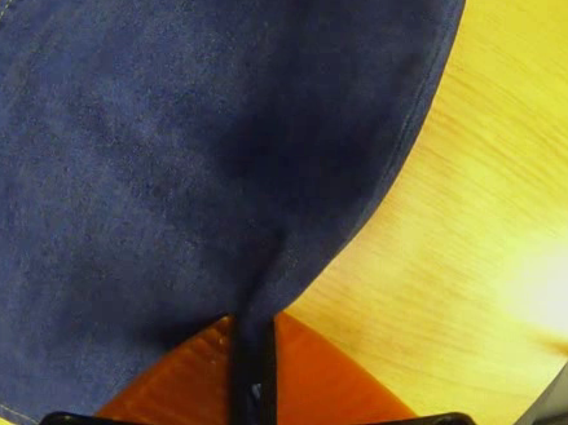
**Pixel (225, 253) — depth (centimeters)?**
Depth: 12.6 cm.

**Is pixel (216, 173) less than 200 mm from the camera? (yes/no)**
yes

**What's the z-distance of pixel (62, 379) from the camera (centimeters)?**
Maybe 12.6 cm.

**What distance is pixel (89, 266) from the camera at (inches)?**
Around 4.9 in.

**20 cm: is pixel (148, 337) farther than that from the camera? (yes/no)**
no

